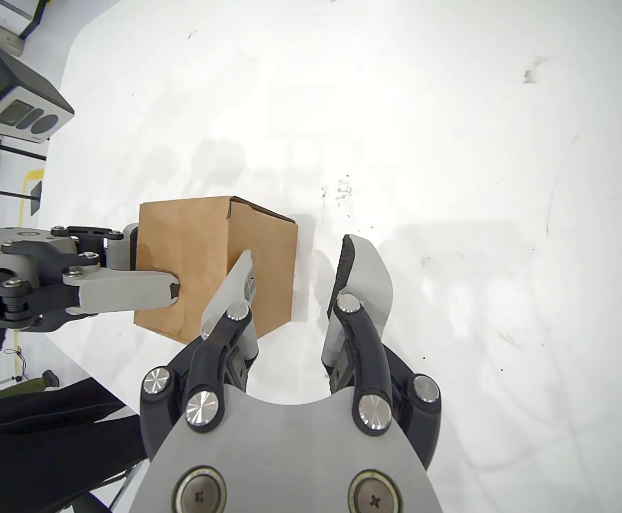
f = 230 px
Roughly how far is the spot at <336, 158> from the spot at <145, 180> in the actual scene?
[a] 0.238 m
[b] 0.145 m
a
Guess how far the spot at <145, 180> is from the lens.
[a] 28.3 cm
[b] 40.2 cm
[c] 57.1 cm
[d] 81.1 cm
a
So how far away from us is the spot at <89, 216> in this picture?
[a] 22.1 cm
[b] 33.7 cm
b
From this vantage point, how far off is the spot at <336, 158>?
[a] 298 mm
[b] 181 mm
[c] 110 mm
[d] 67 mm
b
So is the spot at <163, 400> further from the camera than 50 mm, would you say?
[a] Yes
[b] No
a
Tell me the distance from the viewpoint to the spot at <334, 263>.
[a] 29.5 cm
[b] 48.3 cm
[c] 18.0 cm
c
